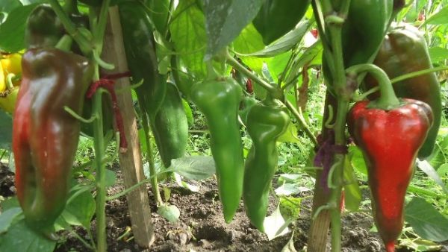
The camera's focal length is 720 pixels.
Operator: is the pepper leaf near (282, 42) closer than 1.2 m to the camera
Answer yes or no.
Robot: Yes
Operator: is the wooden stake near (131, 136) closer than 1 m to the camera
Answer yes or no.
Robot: Yes
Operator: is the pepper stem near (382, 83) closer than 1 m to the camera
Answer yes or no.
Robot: Yes
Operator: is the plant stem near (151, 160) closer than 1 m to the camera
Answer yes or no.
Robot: Yes
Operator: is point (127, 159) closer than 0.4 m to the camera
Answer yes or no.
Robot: No
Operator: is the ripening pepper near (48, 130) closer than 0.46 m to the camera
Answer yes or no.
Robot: No
